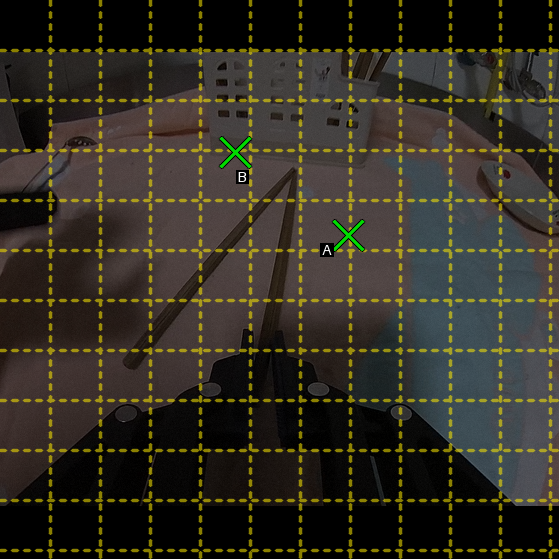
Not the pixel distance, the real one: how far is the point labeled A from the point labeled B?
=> Best guess: 179 millimeters.
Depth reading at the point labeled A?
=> Somewhere near 205 millimeters.
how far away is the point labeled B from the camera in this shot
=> 293 millimeters from the camera.
